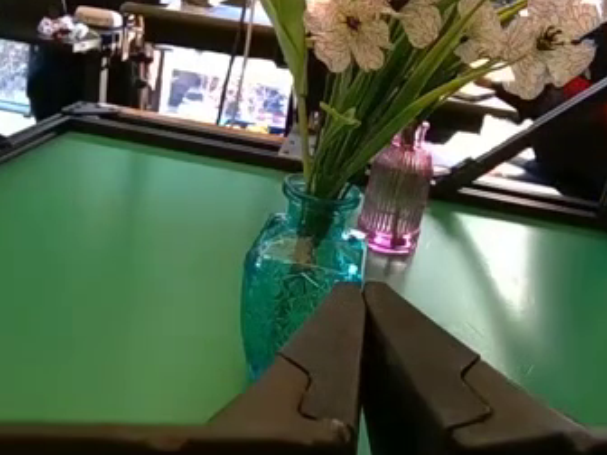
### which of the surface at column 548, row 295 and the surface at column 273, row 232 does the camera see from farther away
The surface at column 548, row 295.

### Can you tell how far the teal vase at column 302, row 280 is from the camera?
341 mm.

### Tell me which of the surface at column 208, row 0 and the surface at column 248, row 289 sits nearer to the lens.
The surface at column 248, row 289.

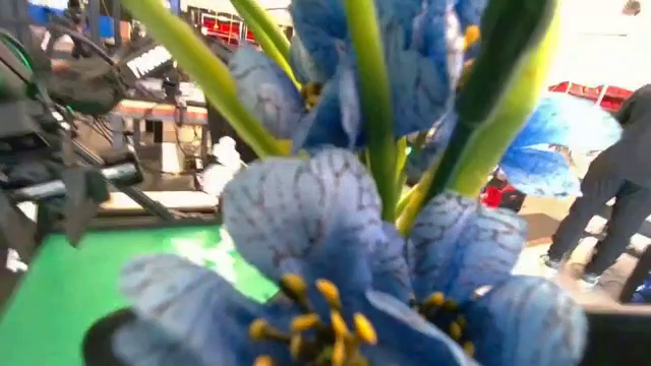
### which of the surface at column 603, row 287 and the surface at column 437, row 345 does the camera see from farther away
The surface at column 603, row 287.

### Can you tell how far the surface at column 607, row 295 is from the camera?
2202 mm.

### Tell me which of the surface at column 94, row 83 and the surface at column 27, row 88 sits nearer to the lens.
The surface at column 27, row 88.

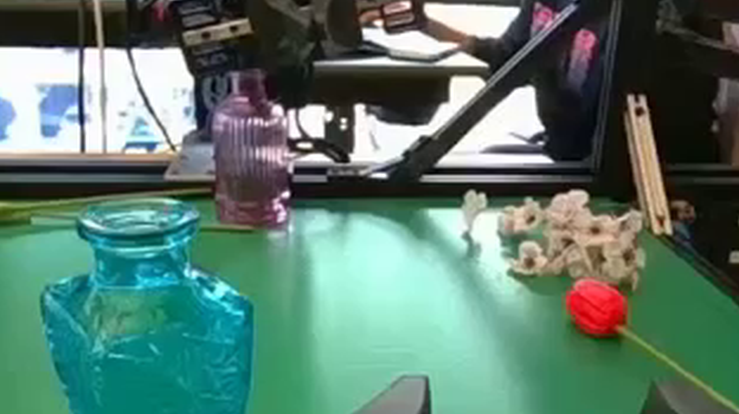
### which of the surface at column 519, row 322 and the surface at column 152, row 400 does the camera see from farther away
The surface at column 519, row 322.

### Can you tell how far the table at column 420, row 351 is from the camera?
494 mm.

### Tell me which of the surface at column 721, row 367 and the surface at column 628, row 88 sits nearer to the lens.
The surface at column 721, row 367.

